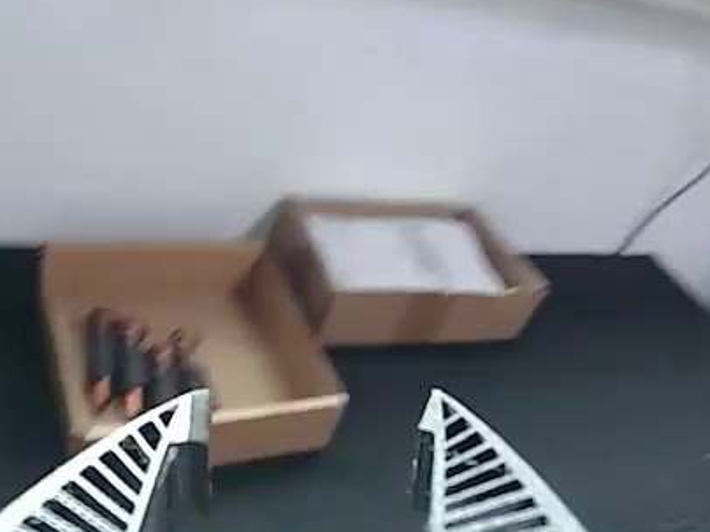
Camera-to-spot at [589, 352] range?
64.6cm

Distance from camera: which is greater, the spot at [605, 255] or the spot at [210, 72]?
The spot at [605, 255]

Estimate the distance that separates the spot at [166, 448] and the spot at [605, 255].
72.8cm

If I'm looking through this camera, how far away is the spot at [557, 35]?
60.4cm

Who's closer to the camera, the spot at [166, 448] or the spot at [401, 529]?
The spot at [166, 448]

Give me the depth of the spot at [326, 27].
51.2cm

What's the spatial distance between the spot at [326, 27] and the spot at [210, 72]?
7.9cm

